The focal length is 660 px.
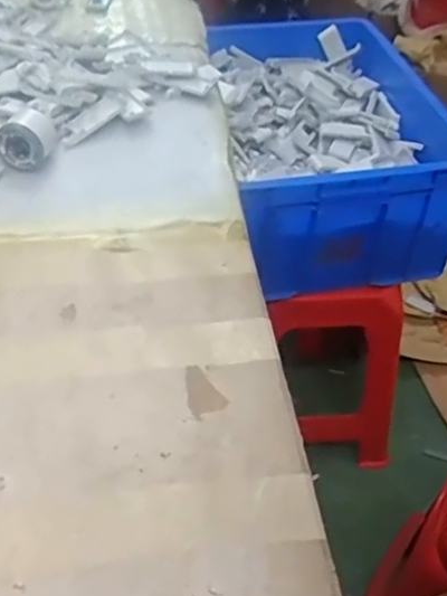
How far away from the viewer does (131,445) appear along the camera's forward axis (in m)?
0.508

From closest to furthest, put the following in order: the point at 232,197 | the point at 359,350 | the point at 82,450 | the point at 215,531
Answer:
the point at 215,531
the point at 82,450
the point at 232,197
the point at 359,350

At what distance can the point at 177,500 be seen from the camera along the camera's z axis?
474mm

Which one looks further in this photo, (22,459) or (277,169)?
(277,169)

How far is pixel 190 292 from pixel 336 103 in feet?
2.183

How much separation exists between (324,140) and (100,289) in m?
0.631

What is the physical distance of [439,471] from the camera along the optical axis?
130.5cm

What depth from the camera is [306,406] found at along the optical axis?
1506 millimetres

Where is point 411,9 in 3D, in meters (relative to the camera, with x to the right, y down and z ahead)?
(0.618, -0.945, 2.177)

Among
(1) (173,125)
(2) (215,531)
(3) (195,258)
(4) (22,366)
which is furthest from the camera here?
(1) (173,125)

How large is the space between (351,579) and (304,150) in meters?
0.730

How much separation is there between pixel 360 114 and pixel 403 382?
2.036ft

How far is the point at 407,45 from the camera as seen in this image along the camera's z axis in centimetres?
199.3

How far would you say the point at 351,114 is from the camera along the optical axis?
3.745 feet

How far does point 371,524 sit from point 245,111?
2.531 ft

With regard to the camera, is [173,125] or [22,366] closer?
[22,366]

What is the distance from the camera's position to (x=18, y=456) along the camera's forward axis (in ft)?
1.644

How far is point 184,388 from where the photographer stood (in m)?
0.553

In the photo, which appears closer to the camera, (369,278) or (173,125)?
(173,125)

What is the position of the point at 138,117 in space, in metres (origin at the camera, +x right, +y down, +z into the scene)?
(-0.109, -0.229, 0.841)

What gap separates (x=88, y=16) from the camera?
112.7cm

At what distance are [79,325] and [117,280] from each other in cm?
6.8

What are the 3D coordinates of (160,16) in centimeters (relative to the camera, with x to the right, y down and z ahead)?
(-10.2, -45.5, 107.3)
